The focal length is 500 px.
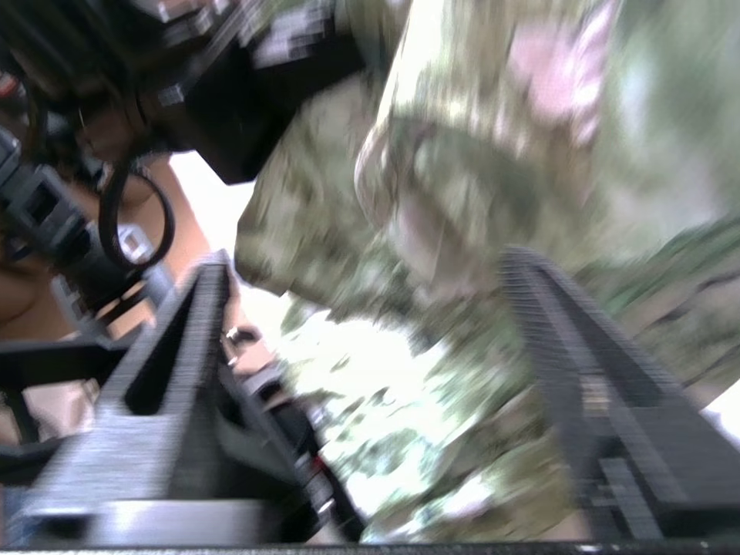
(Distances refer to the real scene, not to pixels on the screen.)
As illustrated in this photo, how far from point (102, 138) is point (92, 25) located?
0.066 m

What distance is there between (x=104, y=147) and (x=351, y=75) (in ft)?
0.521

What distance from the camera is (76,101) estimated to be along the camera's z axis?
0.255 meters

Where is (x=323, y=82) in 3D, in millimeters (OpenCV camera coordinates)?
(-20, -82, 208)

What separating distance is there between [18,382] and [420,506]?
1.175 ft

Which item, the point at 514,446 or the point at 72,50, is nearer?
the point at 72,50

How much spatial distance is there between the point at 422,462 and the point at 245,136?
37.8 cm

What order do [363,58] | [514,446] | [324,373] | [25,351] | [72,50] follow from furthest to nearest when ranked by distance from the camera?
[324,373]
[514,446]
[25,351]
[72,50]
[363,58]

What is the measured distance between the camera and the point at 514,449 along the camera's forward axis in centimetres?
46.1

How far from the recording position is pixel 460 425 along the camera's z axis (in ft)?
1.594

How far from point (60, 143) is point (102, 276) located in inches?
15.16

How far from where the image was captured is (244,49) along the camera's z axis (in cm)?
21.6

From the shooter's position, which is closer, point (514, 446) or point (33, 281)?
point (514, 446)

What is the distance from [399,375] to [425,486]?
4.43 inches

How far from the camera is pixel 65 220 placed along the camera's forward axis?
0.568 meters

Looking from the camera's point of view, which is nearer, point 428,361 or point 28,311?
point 428,361

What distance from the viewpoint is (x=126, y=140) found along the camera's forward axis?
0.861ft

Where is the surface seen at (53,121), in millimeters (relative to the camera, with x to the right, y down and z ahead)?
(-183, -90, 272)

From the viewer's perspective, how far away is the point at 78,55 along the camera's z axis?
23.3cm

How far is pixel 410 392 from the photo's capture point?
20.55 inches

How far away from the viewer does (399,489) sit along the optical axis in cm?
48.8

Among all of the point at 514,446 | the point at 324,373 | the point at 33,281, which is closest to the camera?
the point at 514,446

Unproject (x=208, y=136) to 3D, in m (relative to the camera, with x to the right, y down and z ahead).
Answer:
(-0.068, -0.060, 0.206)
